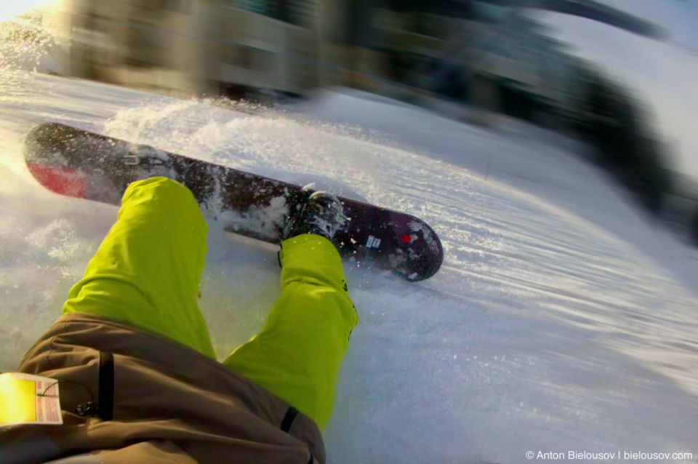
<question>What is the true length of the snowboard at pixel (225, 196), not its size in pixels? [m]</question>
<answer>1.441 m</answer>
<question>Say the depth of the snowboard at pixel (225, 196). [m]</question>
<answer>1.626 m</answer>
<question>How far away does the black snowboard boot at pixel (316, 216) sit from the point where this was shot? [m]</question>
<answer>1.589 m</answer>
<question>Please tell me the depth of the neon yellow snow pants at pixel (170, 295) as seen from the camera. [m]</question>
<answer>1.110 m</answer>
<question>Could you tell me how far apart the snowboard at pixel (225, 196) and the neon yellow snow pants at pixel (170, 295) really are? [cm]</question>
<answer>58.0 cm</answer>
